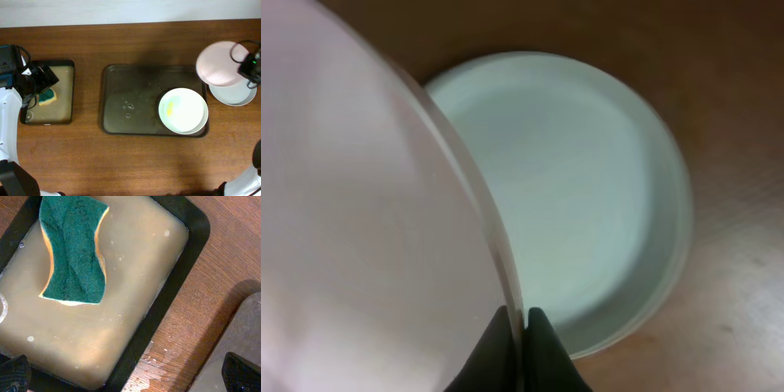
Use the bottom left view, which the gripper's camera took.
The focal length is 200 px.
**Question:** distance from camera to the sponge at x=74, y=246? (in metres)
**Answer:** The camera is 0.205 metres from the sponge at x=74, y=246.

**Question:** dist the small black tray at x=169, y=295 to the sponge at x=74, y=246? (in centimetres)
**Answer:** 12.6 centimetres or so.

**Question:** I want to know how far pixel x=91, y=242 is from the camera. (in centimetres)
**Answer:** Depth: 20.8 centimetres.

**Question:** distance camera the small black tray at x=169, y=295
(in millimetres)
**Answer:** The depth is 246 millimetres.

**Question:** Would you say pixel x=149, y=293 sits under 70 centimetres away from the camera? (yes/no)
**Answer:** yes

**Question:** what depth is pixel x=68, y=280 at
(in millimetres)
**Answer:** I'd estimate 207 millimetres.

